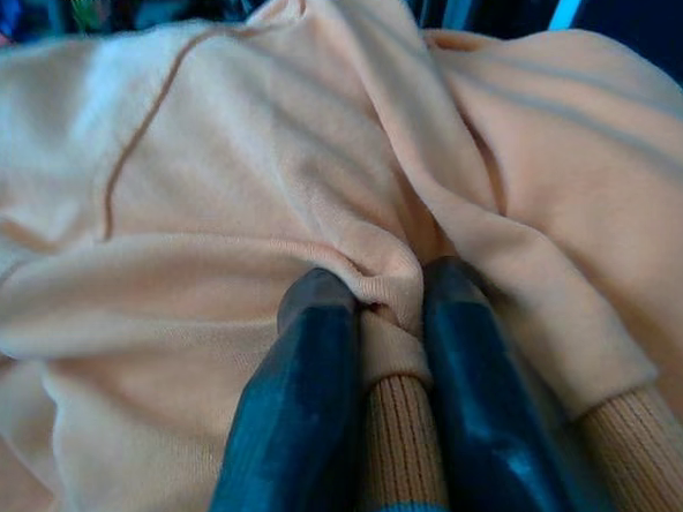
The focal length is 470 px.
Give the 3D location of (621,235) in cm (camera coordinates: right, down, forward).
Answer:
(5.2, -0.4, 8.6)

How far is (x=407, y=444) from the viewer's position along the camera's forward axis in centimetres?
6.1

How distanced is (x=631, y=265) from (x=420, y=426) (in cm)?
5.2

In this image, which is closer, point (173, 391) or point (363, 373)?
point (363, 373)

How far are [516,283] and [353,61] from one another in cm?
6.3

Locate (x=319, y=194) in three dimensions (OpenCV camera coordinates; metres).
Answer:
(-0.004, -0.012, 0.092)

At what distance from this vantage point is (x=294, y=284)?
8.4cm

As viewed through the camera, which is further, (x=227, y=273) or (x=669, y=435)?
(x=227, y=273)

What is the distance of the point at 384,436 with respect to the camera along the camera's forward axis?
6.2cm

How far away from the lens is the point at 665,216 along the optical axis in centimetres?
8.5

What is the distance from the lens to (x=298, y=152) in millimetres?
98

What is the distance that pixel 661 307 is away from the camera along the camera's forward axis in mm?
82

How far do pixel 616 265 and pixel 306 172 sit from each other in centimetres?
6.1

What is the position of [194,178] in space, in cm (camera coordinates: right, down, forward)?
(-3.4, -1.8, 10.7)

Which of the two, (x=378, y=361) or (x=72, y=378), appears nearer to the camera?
(x=378, y=361)

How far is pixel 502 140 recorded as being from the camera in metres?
0.102

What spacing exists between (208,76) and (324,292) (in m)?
0.069

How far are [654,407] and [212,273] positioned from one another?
3.10 inches

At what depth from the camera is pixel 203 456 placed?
84mm

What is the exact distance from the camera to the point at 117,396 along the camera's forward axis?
0.332 ft

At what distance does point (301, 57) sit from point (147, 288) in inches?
2.55
